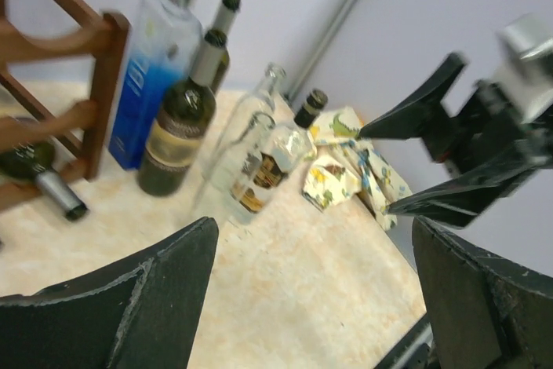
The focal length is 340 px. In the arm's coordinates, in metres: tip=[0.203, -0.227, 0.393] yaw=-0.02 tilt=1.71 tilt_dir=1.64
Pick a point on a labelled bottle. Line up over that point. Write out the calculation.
Labelled bottle: at (287, 147)
Spot straight below the gripper: below the picture
Error right in the picture ~ 0.059 m
Error up in the picture ~ 0.323 m
Picture right, in the arm's axes = (cos(yaw), sin(yaw)) = (cos(-0.02), sin(-0.02)) = (1.000, -0.020)
Picture up, in the arm's axes = (-sin(yaw), cos(yaw)) = (0.020, 1.000)
Move = error right * picture right + error up * picture up = 0.059 * (1.000, -0.020) + 0.323 * (0.020, 1.000) = (0.065, 0.322) m
New position = tip + move = (0.203, -0.227) + (0.065, 0.322) = (0.268, 0.095) m
Distance to move = sqrt(0.065**2 + 0.322**2) = 0.328 m
Already lined up (within 0.02 m)? 0.328 >= 0.02, so no
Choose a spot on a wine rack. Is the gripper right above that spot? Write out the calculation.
Wine rack: at (3, 47)
Spot straight below the gripper: below the picture
Error right in the picture ~ -0.234 m
Error up in the picture ~ 0.189 m
Picture right, in the arm's axes = (cos(yaw), sin(yaw)) = (cos(-0.02), sin(-0.02)) = (1.000, -0.020)
Picture up, in the arm's axes = (-sin(yaw), cos(yaw)) = (0.020, 1.000)
Move = error right * picture right + error up * picture up = -0.234 * (1.000, -0.020) + 0.189 * (0.020, 1.000) = (-0.230, 0.194) m
New position = tip + move = (0.203, -0.227) + (-0.230, 0.194) = (-0.027, -0.033) m
Distance to move = sqrt((-0.230)**2 + 0.194**2) = 0.301 m
Lined up (within 0.02 m)? 0.301 >= 0.02, so no
